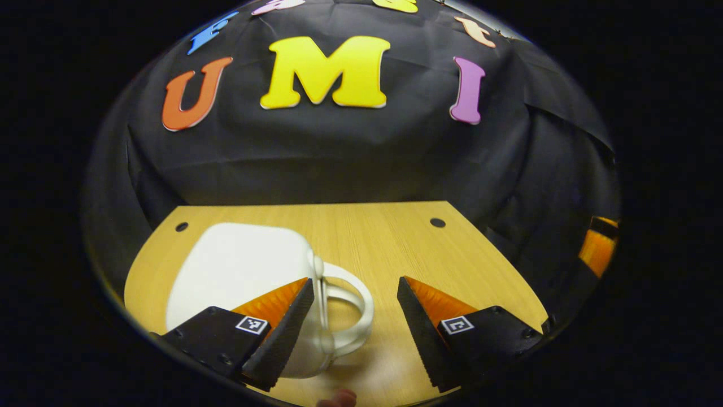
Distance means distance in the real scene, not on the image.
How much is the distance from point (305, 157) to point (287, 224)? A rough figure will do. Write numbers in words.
Twenty-one centimetres.

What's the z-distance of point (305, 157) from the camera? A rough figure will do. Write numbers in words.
Forty-six centimetres.

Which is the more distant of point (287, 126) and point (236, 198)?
Point (236, 198).

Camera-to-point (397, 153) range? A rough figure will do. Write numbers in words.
Fifty-one centimetres.

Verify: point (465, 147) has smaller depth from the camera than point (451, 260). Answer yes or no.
No.

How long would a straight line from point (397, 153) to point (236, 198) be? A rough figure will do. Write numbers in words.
Fifty-three centimetres.

